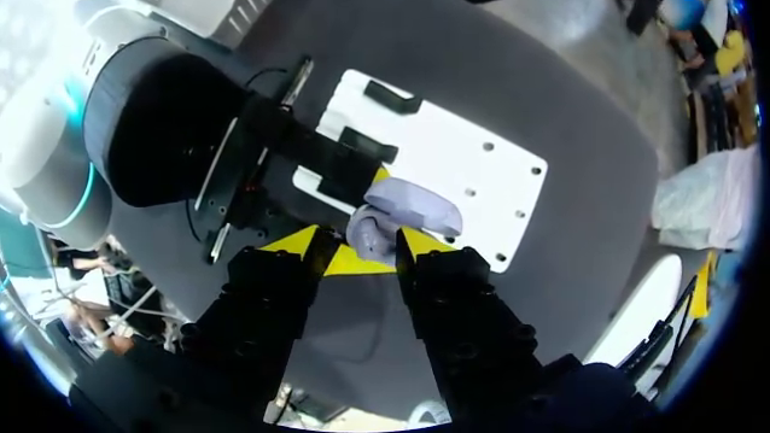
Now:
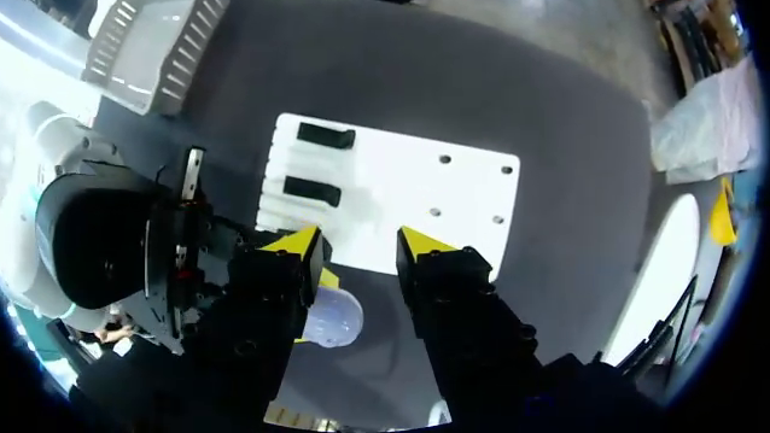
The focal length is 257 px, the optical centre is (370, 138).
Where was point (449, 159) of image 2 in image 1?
[492, 148]
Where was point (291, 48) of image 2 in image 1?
[367, 14]
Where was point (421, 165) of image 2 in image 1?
[467, 147]
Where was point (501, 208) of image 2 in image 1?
[524, 204]
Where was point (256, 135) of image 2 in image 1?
[317, 84]
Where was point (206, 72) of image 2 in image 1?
[273, 17]
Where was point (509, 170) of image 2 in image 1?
[538, 172]
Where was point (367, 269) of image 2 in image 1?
hidden
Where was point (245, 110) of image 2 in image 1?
[310, 59]
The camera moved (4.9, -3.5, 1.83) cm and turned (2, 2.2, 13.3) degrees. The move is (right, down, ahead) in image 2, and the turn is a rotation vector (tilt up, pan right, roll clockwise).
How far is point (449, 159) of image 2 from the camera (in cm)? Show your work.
Match in image 1: (492, 148)
Lens distortion: too large to triangulate
Estimated depth ≈ 27.6 cm
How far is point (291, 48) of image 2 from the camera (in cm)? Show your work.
Match in image 1: (367, 14)
Lens distortion: too large to triangulate
Estimated depth ≈ 31.0 cm
